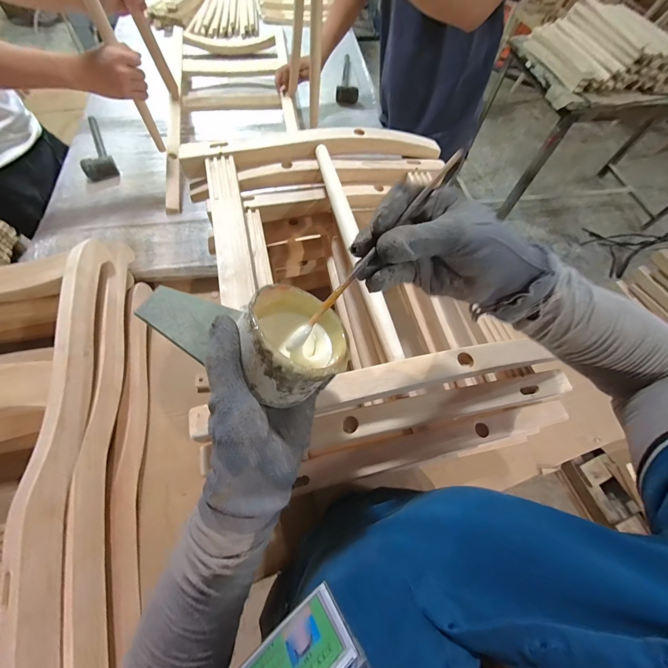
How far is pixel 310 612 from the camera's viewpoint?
0.735 feet

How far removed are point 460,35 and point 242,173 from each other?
72.4 cm

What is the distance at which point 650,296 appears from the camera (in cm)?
112.5

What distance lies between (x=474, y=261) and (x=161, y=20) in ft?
6.526

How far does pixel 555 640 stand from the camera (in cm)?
15.5

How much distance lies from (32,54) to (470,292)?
2.976 ft

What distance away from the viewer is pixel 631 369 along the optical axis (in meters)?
0.263

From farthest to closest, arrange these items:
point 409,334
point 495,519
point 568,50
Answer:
point 568,50 > point 409,334 > point 495,519

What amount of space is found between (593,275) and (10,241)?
349.5cm

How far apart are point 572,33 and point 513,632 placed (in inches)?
80.53

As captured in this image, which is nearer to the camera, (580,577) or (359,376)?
(580,577)

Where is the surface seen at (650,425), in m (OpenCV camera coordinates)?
(0.267, 0.077, 0.259)

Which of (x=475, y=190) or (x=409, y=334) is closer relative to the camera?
(x=409, y=334)

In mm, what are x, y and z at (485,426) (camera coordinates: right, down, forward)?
(190, 115, 382)

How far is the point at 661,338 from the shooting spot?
263mm

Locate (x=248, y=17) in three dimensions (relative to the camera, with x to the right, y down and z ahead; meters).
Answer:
(-0.401, -1.482, 1.434)

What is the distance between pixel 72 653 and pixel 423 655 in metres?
0.520

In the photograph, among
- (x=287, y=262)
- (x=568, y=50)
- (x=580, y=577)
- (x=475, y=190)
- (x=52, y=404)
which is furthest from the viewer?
(x=475, y=190)

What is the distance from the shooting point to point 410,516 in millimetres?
276

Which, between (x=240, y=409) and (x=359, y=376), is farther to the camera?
(x=359, y=376)

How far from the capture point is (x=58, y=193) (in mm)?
870

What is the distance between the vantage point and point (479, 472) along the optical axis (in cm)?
64.9

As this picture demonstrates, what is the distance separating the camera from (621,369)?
0.265 meters
